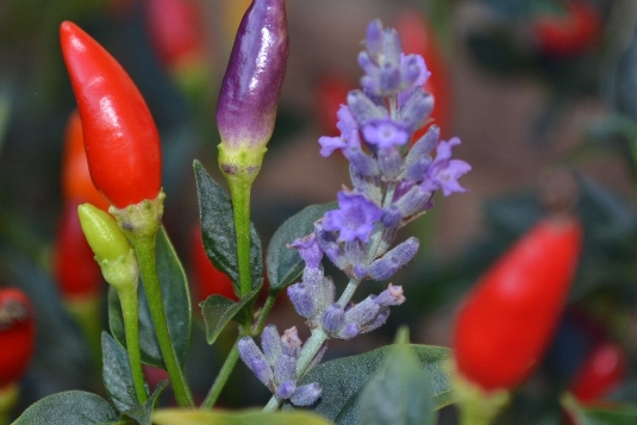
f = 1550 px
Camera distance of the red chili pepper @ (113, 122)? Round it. Depth: 19 cm.
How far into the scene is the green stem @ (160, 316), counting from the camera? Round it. Roughly 19 cm.
